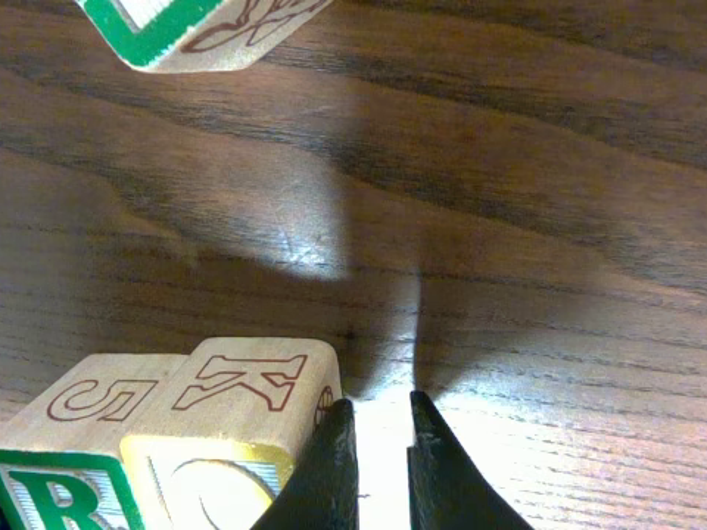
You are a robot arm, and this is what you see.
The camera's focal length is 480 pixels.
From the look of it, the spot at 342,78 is 79 millimeters from the camera.
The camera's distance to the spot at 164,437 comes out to 77 millimeters.
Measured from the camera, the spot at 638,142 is 74 millimeters away.
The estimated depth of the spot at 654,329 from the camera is 85 millimeters.
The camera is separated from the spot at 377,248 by 89 millimeters.
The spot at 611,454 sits 97 millimeters from the camera.
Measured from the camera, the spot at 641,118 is 73 millimeters away.
